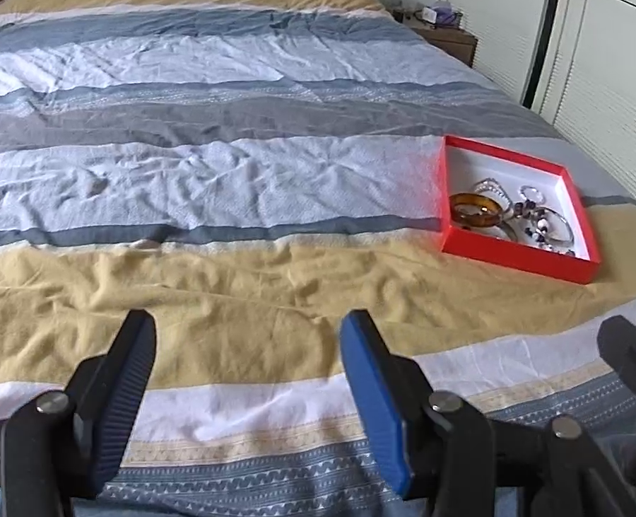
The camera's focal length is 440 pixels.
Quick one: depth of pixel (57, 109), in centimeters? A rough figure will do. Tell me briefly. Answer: The estimated depth of pixel (57, 109) from the camera is 61 cm.
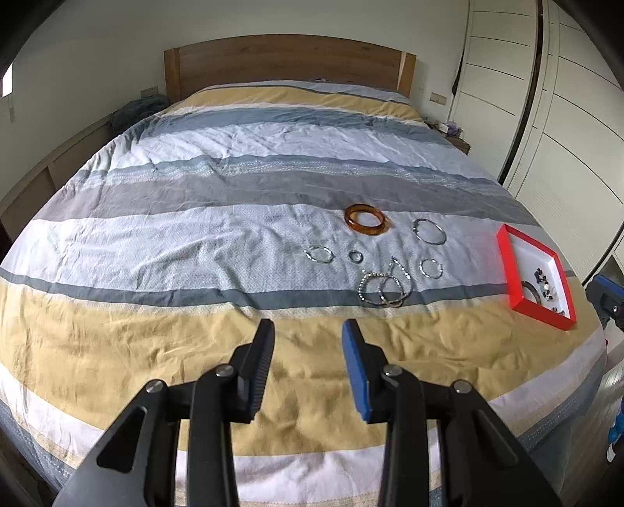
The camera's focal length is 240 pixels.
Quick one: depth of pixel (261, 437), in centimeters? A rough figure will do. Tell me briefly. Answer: The estimated depth of pixel (261, 437) from the camera is 17 cm.
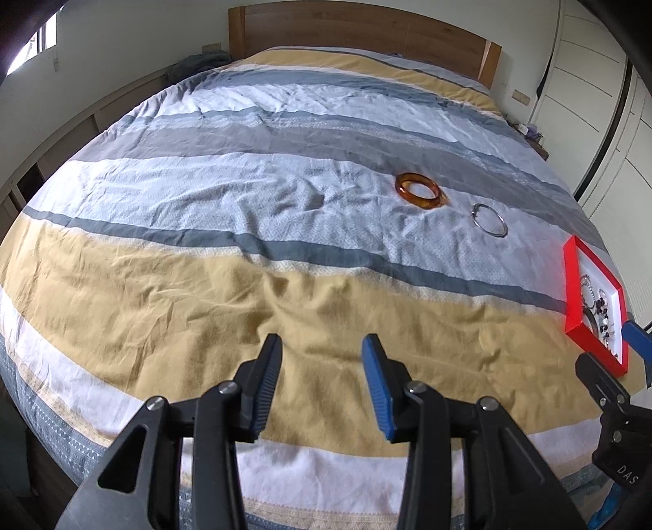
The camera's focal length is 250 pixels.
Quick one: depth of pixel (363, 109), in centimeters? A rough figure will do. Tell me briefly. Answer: The estimated depth of pixel (363, 109) from the camera is 57 cm.
